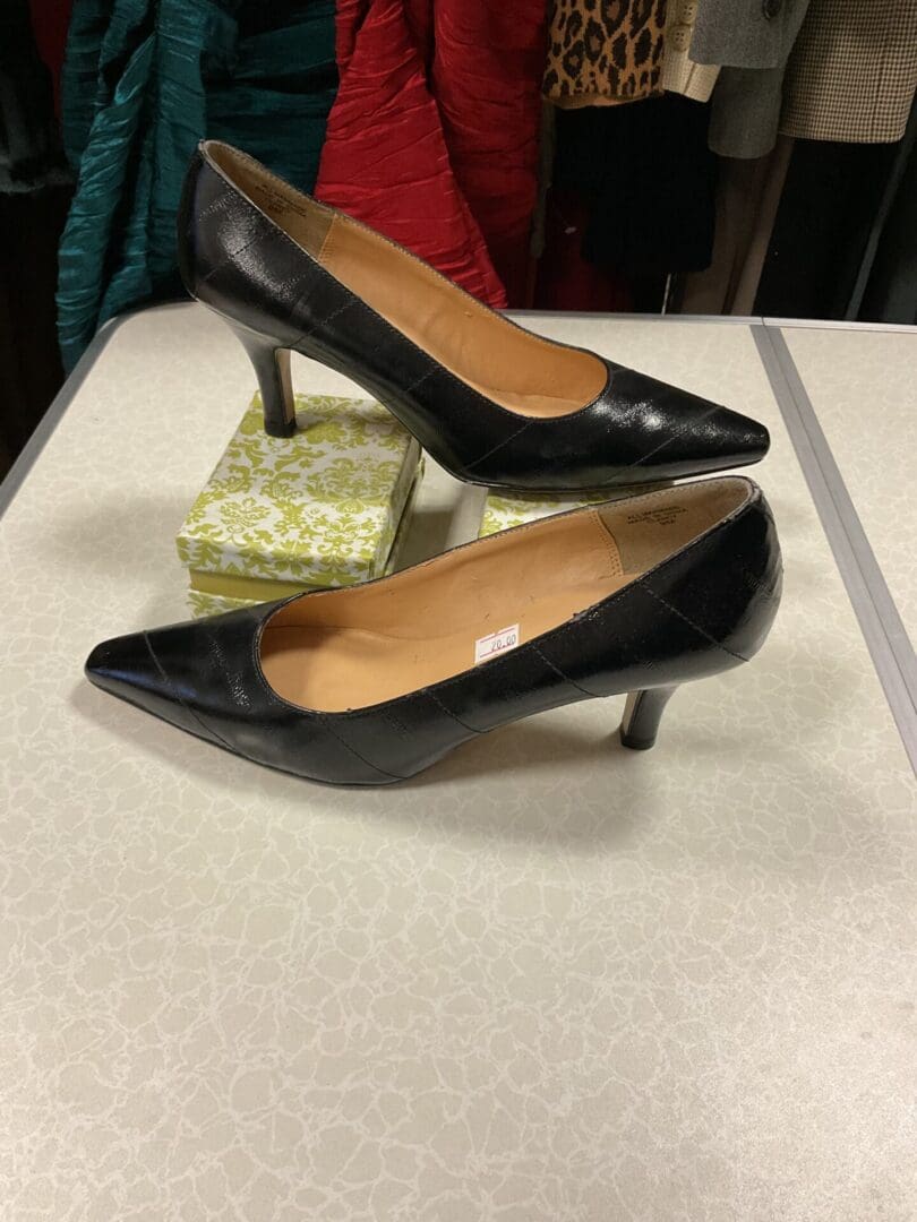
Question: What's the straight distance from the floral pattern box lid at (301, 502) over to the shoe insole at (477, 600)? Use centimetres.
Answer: 7.7

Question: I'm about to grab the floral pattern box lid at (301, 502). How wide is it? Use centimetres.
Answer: 9.9

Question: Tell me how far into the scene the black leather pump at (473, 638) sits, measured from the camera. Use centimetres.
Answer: 48.3

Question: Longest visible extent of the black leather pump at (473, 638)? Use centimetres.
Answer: 24.2

